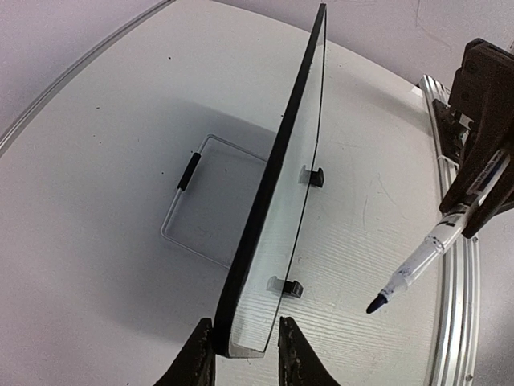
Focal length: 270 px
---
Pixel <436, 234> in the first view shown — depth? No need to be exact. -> roughly 8 centimetres
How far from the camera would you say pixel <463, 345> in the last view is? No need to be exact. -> roughly 28 centimetres
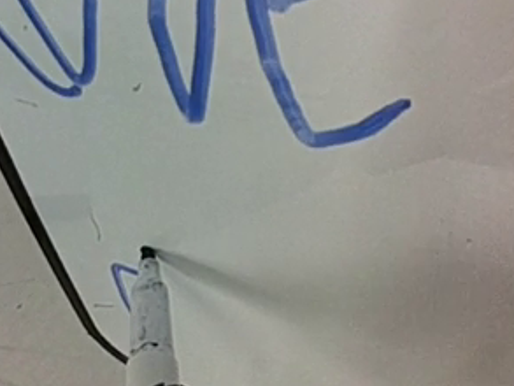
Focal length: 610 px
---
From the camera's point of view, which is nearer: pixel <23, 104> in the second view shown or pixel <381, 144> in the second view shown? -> pixel <381, 144> in the second view shown
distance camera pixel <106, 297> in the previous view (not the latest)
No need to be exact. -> roughly 25 centimetres
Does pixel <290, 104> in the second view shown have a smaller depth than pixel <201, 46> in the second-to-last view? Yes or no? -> yes
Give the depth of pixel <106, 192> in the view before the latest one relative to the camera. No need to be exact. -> roughly 31 centimetres
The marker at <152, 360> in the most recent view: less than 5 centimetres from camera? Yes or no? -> no
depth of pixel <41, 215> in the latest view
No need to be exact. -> roughly 15 centimetres
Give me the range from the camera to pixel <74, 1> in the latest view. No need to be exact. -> roughly 9 centimetres
